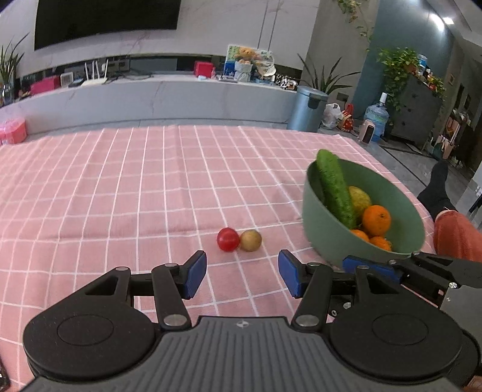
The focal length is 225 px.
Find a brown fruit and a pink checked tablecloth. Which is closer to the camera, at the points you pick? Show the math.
Brown fruit: pixel (251, 239), depth ≈ 25.4 cm
Pink checked tablecloth: pixel (121, 196), depth ≈ 29.4 cm
Depths: 25.4 < 29.4
Answer: brown fruit
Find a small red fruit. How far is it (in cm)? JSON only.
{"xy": [228, 239], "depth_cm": 25.0}
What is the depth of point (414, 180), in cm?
159.4
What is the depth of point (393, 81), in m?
1.850
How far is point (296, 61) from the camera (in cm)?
171.2
